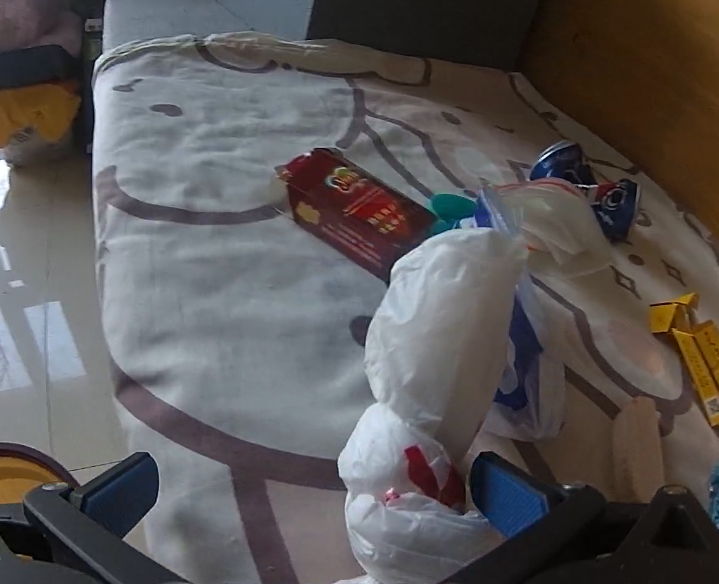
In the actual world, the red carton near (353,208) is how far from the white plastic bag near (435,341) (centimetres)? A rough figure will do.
15

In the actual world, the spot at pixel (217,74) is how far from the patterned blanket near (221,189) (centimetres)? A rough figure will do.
22

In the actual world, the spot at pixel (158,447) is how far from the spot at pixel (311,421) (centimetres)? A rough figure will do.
6

